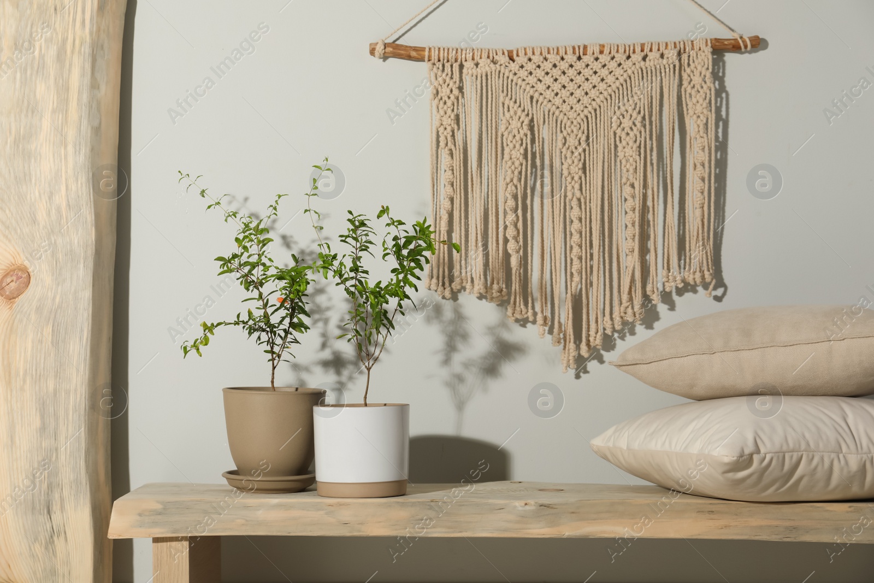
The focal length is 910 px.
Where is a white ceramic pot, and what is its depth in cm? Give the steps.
Location: (362, 449)
Endpoints: (316, 472), (409, 427)
Apparent span = √((409 - 316)² + (472 - 427)²) = 103 px
Physical span ≈ 14.3 cm
Depth = focal length × physical span / apparent span = 910 × 14.3 / 103 = 126.3 cm
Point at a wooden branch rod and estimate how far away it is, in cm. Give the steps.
Location: (420, 52)
Endpoints: (371, 52), (759, 41)
Apparent span = √((759 - 371)² + (52 - 41)²) = 388 px
Physical span ≈ 63.9 cm
Depth = focal length × physical span / apparent span = 910 × 63.9 / 388 = 149.9 cm
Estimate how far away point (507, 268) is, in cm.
150.5
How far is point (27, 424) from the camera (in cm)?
140.3
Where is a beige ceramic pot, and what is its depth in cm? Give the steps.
Location: (271, 429)
Endpoints: (250, 386), (293, 476)
Apparent span = √((293 - 250)² + (476 - 386)²) = 100 px
Physical span ≈ 14.0 cm
Depth = focal length × physical span / apparent span = 910 × 14.0 / 100 = 127.4 cm
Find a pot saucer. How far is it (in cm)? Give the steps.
Location: (269, 482)
Endpoints: (222, 476), (313, 483)
Apparent span = √((313 - 222)² + (483 - 476)²) = 91 px
Physical span ≈ 12.9 cm
Depth = focal length × physical span / apparent span = 910 × 12.9 / 91 = 129.0 cm
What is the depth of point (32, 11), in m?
1.451
